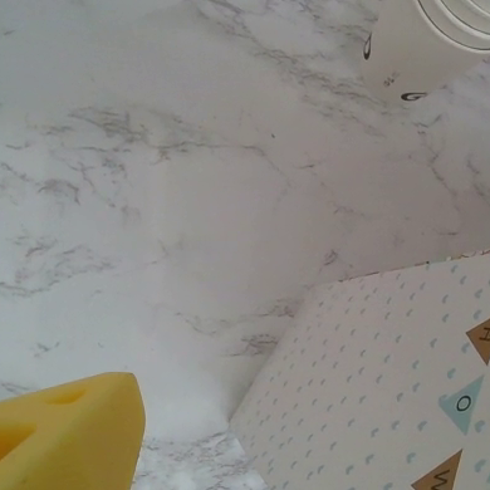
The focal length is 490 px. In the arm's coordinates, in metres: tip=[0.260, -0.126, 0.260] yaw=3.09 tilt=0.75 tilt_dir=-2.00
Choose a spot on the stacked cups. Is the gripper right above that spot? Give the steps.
Stacked cups: pixel (481, 0)
Spot straight below the gripper: (203, 355)
Error right in the picture ~ 0.120 m
Error up in the picture ~ 0.187 m
Picture right, in the arm's axes = (cos(yaw), sin(yaw)) = (cos(3.09), sin(3.09)) = (-0.999, 0.052)
Picture up, in the arm's axes = (-sin(yaw), cos(yaw)) = (-0.052, -0.999)
Move = error right * picture right + error up * picture up = 0.120 * (-0.999, 0.052) + 0.187 * (-0.052, -0.999) = (-0.130, -0.181) m
Goal = tip + move = (0.260, -0.126) + (-0.130, -0.181) = (0.130, -0.307) m
Length of the move = sqrt((-0.130)**2 + (-0.181)**2) = 0.223 m
Lined up (within 0.02 m)? 0.223 >= 0.02, so no
